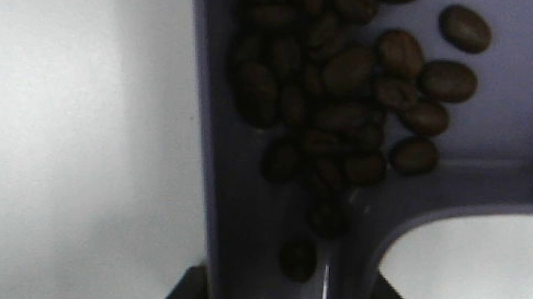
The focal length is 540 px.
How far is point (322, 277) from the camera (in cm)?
13.1
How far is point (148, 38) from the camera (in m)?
0.11
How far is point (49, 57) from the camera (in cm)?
11.2
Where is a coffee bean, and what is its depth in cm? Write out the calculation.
Location: (449, 82)
Opposite edges: (418, 81), (476, 81)
Apparent size = 476 - 418 = 58 px
Physical size: about 1.2 cm
Distance = focal length * physical size / apparent size = 540 * 1.2 / 58 = 11.2 cm
